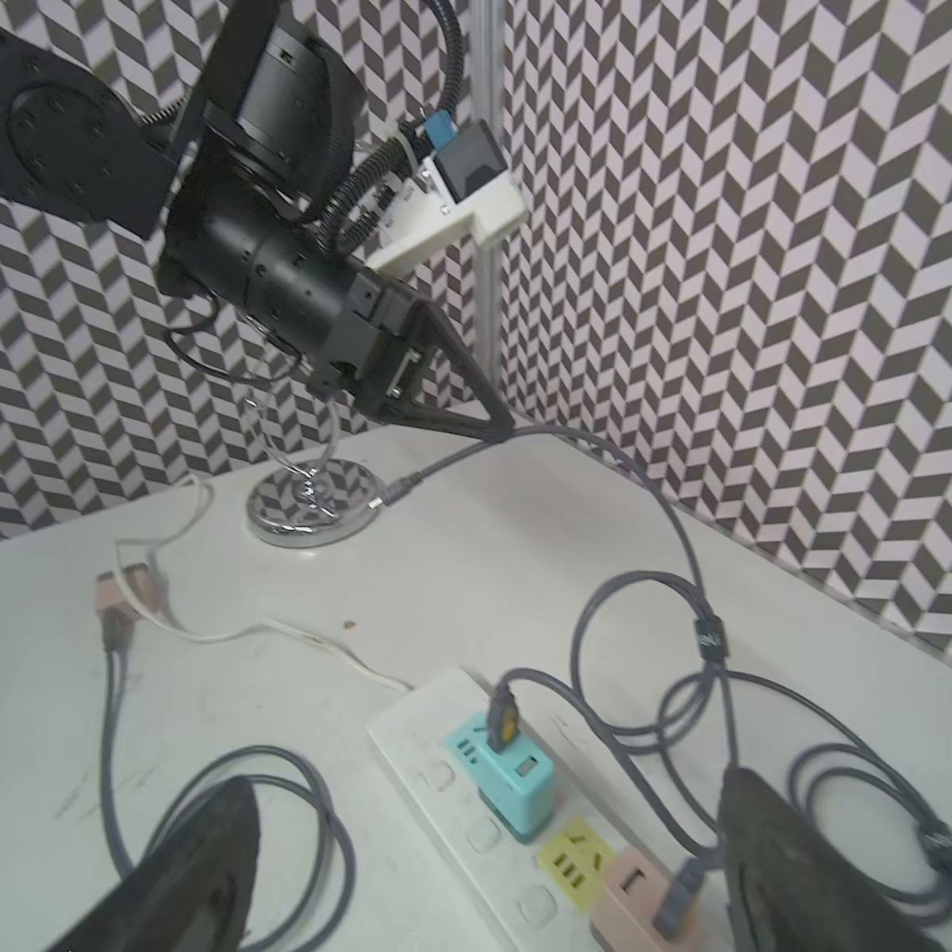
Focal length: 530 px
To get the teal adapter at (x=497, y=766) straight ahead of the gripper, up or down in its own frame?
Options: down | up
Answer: down
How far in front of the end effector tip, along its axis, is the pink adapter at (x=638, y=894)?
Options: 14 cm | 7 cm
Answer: 7 cm
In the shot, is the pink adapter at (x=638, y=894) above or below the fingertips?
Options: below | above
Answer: below
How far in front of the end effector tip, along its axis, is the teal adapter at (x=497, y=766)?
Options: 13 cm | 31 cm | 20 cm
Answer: 13 cm
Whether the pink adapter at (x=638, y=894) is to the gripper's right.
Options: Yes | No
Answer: Yes
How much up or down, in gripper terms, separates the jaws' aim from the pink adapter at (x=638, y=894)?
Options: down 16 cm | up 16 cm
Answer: down 16 cm
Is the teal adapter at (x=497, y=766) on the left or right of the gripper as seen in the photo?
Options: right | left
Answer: right
